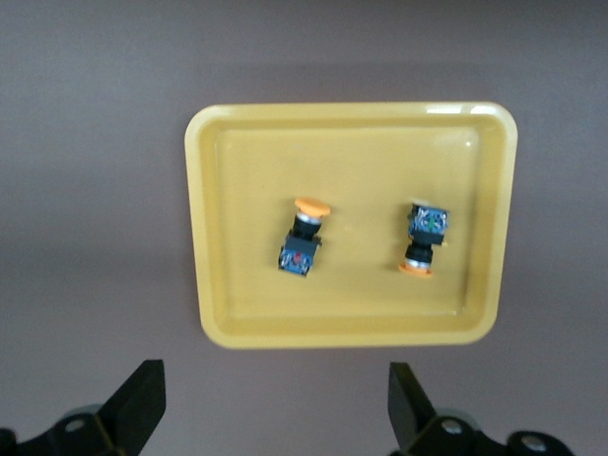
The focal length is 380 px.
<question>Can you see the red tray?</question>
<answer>No</answer>
<question>Check whether the camera can see a yellow tray.</question>
<answer>Yes</answer>
